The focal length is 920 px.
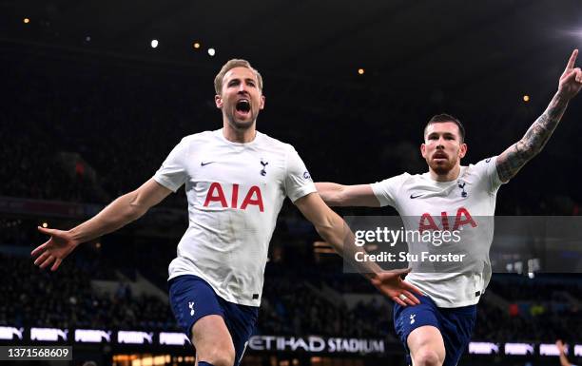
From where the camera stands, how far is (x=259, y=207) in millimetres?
7234

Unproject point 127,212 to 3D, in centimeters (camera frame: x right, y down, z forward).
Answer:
(-131, 24, 744)

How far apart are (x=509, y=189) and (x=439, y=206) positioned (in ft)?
147

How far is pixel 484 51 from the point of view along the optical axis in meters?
44.4

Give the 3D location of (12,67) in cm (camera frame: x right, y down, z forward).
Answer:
(-1379, -575, 4584)

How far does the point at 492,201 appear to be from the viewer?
30.0ft

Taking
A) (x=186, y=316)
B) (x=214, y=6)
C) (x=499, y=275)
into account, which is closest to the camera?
(x=186, y=316)

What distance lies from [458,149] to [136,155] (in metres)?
36.5

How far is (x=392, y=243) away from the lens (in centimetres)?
3634

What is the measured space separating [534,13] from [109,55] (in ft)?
66.5

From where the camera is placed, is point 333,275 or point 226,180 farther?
point 333,275

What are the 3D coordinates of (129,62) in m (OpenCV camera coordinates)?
(-8.13, -6.09, 46.66)

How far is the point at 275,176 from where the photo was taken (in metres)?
7.38

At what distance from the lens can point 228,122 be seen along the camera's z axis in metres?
7.55

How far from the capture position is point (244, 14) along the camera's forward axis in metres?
41.2

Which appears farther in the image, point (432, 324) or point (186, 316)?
point (432, 324)

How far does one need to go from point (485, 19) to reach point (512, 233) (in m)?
13.6

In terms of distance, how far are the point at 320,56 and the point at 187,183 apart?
39102mm

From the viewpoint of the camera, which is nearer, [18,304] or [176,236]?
[18,304]

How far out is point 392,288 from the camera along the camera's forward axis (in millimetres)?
7227

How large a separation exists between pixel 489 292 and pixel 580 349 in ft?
25.0

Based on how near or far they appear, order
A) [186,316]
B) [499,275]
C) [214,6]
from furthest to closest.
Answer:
[499,275], [214,6], [186,316]

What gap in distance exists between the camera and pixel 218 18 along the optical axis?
41406mm
